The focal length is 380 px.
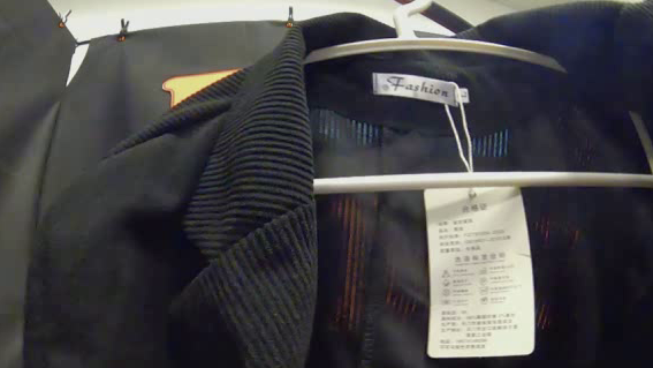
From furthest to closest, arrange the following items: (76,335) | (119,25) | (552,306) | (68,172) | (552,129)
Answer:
(119,25), (68,172), (552,129), (552,306), (76,335)

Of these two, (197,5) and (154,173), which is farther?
(197,5)

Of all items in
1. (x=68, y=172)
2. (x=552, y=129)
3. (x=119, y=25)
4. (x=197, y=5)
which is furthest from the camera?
(x=197, y=5)

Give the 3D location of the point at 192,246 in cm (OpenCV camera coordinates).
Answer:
(-5.7, 3.0, 14.9)

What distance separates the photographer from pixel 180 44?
3.469 feet

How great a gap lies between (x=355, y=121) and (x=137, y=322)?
0.515ft

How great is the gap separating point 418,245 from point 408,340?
0.051 meters

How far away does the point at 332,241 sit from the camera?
173mm

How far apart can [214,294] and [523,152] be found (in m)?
0.171

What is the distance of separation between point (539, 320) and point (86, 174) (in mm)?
232

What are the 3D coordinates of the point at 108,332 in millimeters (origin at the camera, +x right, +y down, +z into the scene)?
(-82, 63, 112)

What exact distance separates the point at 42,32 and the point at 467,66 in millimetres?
1174

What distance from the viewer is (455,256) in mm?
163

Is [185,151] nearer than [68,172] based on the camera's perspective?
Yes

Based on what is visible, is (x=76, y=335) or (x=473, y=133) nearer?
(x=76, y=335)

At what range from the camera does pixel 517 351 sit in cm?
13.4

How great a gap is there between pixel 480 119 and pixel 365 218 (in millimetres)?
95

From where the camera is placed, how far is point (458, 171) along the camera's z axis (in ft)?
0.605

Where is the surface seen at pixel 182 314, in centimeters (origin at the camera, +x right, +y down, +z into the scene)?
(-5.4, 5.6, 12.5)

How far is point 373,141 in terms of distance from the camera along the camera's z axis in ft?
0.646

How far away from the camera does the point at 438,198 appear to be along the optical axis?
176 mm

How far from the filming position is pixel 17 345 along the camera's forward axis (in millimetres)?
525

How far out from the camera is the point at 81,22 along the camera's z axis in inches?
46.88
